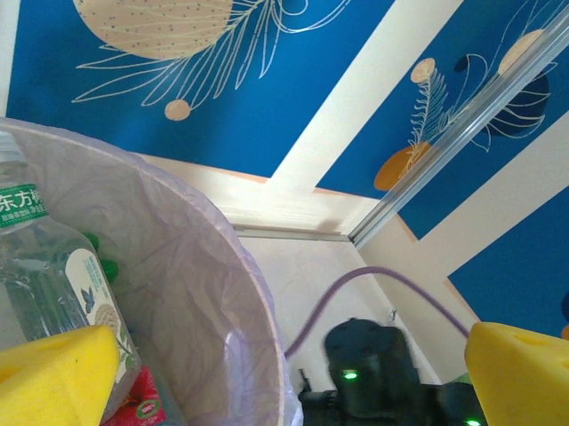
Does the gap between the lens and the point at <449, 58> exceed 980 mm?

No

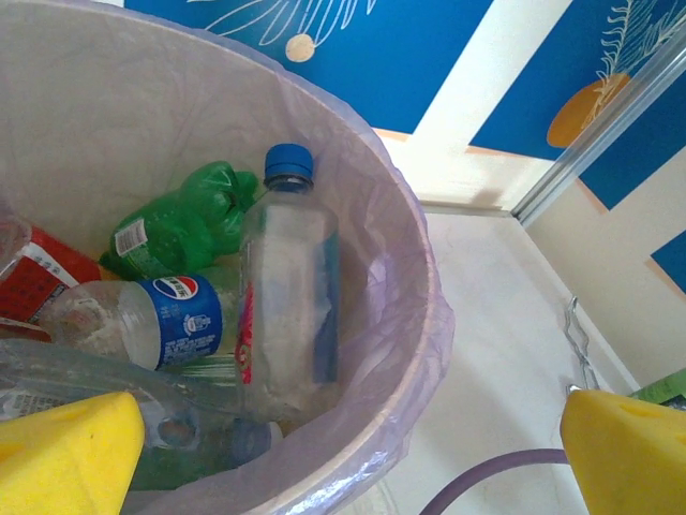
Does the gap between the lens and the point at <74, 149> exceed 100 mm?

Yes

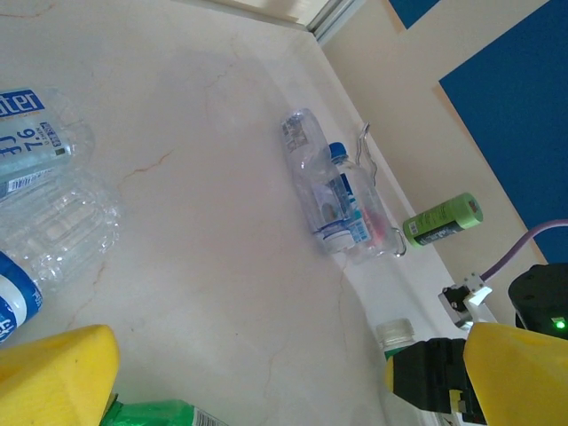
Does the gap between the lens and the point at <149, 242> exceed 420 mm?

No

